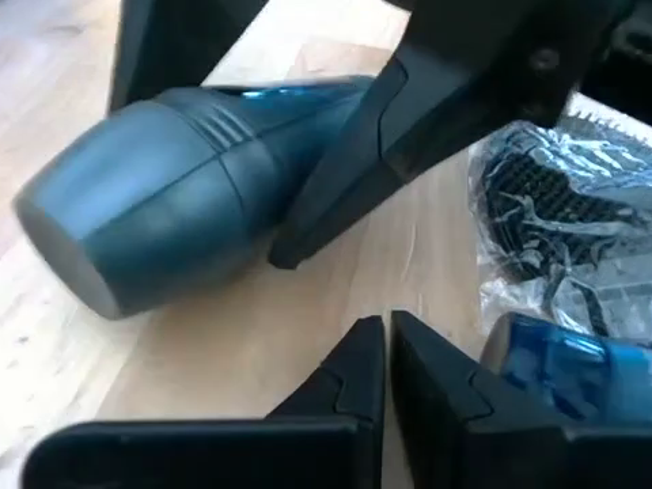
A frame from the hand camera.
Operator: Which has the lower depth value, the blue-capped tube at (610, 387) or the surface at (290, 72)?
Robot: blue-capped tube at (610, 387)
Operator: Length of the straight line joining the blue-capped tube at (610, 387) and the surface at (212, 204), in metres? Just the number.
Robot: 0.087
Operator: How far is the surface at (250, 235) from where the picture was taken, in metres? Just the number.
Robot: 0.101
